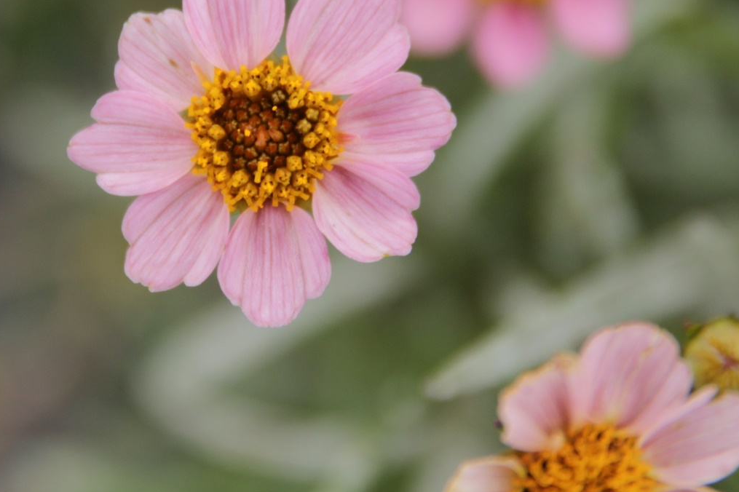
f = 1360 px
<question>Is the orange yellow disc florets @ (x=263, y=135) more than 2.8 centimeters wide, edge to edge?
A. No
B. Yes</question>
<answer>A.</answer>
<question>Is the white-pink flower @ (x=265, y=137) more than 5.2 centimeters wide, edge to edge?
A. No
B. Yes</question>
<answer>A.</answer>
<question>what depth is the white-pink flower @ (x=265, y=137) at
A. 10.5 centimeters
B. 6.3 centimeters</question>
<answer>A.</answer>
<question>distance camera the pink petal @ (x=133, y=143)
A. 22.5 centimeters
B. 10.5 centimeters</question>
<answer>B.</answer>
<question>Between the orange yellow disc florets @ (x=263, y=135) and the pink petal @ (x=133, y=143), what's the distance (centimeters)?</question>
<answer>1.0 centimeters</answer>
